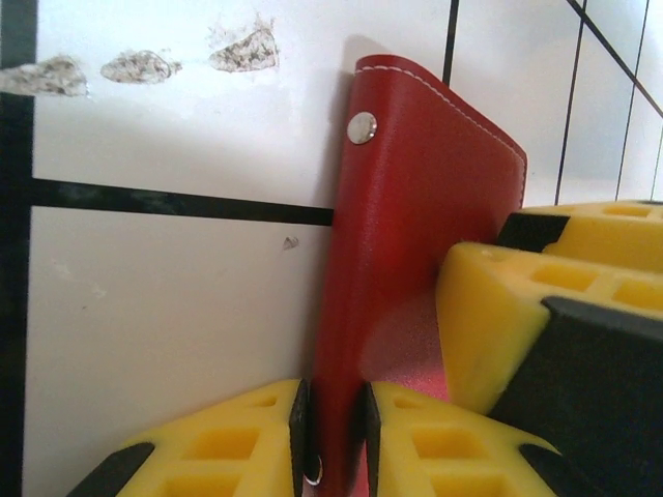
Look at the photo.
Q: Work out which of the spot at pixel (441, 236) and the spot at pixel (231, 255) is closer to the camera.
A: The spot at pixel (231, 255).
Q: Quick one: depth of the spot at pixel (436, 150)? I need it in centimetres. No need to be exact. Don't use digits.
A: Ten centimetres.
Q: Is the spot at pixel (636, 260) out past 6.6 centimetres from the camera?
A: Yes.
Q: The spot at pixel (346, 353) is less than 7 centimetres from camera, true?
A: No.
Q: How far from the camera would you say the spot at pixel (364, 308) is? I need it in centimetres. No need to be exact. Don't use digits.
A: Nine centimetres.
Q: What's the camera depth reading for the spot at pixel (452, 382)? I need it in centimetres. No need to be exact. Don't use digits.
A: Nine centimetres.
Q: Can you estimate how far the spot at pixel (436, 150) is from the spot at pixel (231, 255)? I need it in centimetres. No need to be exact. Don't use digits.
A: Five centimetres.
